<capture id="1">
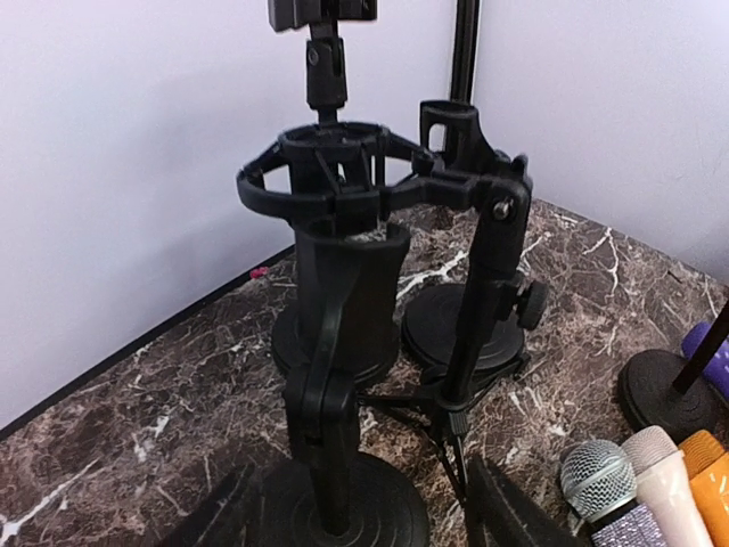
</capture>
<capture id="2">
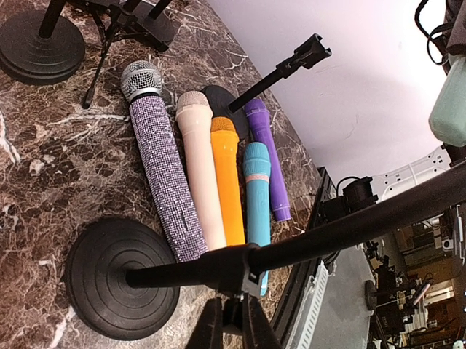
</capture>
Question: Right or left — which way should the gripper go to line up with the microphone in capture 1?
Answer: right

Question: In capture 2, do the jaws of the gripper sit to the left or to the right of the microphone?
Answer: right

